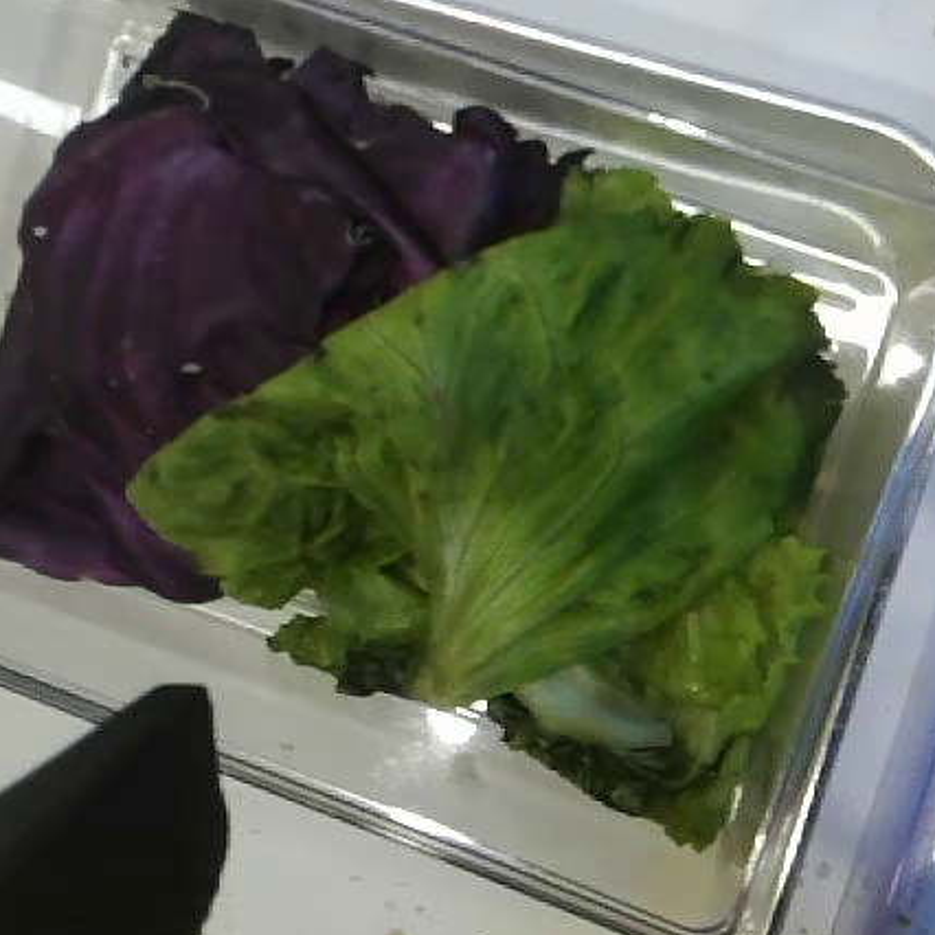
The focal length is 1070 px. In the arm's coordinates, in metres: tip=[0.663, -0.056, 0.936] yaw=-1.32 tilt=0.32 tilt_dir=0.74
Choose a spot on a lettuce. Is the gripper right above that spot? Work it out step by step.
Lettuce: at (530, 453)
Going straight down, the gripper lands at: (664, 605)
Gap right in the image ≈ -0.023 m
Gap up in the image ≈ 0.030 m
Image right, in the arm's axes = (cos(yaw), sin(yaw)) = (cos(-1.32), sin(-1.32)) = (0.248, -0.969)
Image up, in the arm's axes = (-sin(yaw), cos(yaw)) = (0.969, 0.248)
Move = gap right × image right + gap up × image up = -0.023 × (0.248, -0.969) + 0.030 × (0.969, 0.248) = (0.023, 0.030) m
Goal = tip + move = (0.663, -0.056) + (0.023, 0.030) = (0.686, -0.026) m
Length of the move = √(0.023² + 0.030²) = 0.038 m
Lined up (within 0.02 m)? 0.038 ≥ 0.02, so no
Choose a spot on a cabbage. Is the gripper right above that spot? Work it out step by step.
Cabbage: at (156, 266)
Going straight down, the gripper lands at: (664, 605)
Gap right in the image ≈ -0.093 m
Gap up in the image ≈ 0.062 m
Image right, in the arm's axes = (cos(yaw), sin(yaw)) = (cos(-1.32), sin(-1.32)) = (0.248, -0.969)
Image up, in the arm's axes = (-sin(yaw), cos(yaw)) = (0.969, 0.248)
Move = gap right × image right + gap up × image up = -0.093 × (0.248, -0.969) + 0.062 × (0.969, 0.248) = (0.037, 0.105) m
Goal = tip + move = (0.663, -0.056) + (0.037, 0.105) = (0.700, 0.049) m
Length of the move = √(0.037² + 0.105²) = 0.111 m
Lined up (within 0.02 m)? 0.111 ≥ 0.02, so no
